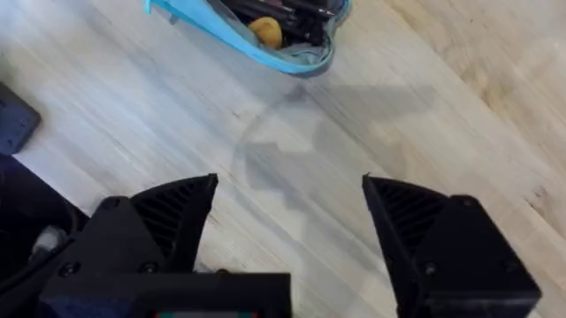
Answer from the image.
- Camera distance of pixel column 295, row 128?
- 0.397 m
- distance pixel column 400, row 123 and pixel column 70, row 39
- 0.408 m
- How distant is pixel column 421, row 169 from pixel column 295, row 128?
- 0.163 m
